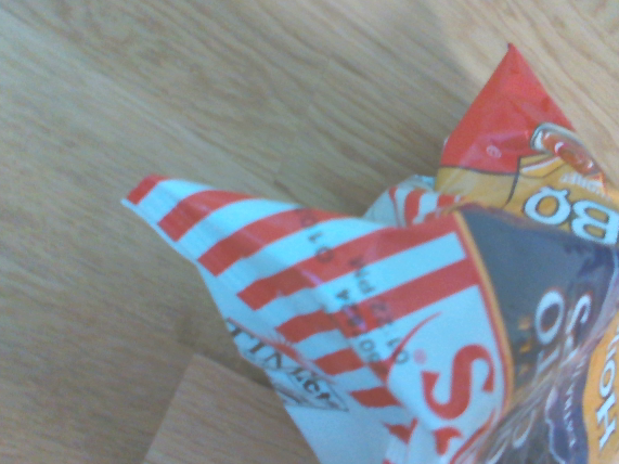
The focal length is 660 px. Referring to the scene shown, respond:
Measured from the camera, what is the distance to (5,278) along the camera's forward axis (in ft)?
0.467

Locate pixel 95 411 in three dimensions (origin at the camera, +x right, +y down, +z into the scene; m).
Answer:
(-0.048, 0.040, 0.148)

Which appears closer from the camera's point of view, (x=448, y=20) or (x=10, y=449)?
(x=10, y=449)

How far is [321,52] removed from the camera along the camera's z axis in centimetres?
19.4

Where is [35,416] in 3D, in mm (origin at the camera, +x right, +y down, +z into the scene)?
(-59, 40, 142)

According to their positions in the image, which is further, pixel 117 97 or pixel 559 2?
pixel 559 2

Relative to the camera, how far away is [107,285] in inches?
6.02

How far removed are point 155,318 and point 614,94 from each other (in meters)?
0.216

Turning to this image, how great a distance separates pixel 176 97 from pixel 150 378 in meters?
0.070

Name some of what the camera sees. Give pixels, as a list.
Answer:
- chip bag [391, 320]

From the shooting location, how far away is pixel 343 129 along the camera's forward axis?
0.633ft

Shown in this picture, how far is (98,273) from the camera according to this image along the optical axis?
0.152 m

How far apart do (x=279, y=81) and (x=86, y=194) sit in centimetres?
6.3

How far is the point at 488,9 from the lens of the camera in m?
0.238

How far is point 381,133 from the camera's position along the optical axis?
0.202 m

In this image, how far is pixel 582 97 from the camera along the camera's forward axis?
0.262m

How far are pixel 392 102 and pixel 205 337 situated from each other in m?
0.096
